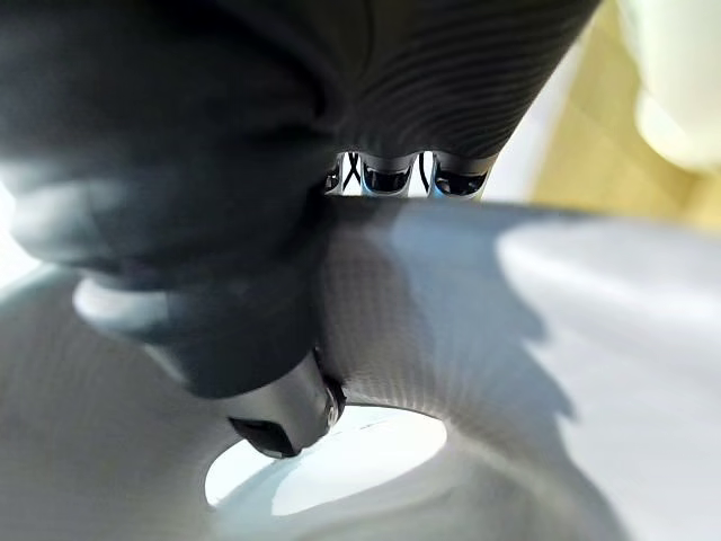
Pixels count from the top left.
Comparing how far the spot at <461, 346> and the spot at <678, 342> are from the camera, the farther is the spot at <461, 346>.
The spot at <161, 369> sits 6.4 centimetres from the camera.
The range from the camera to the spot at <659, 391> is 4.9 centimetres.
The range from the camera to the spot at <439, 326> is 6.7 centimetres.
